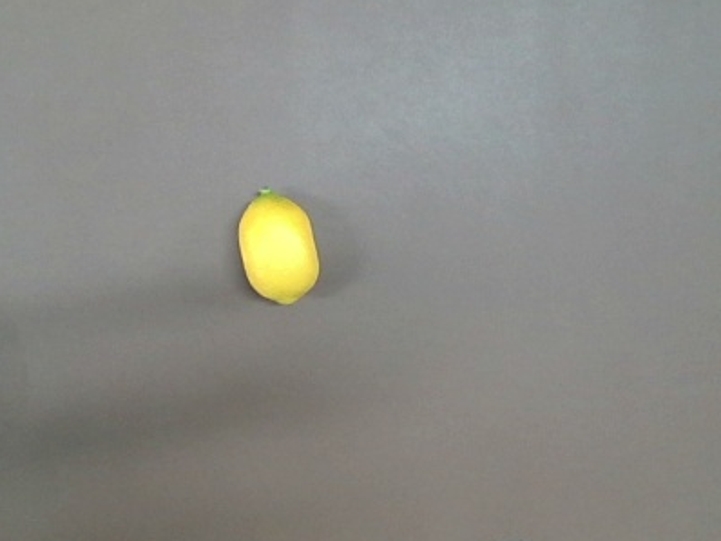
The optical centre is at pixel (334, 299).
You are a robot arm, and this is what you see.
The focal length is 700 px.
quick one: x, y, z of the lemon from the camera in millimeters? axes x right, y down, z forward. (-44, -51, 538)
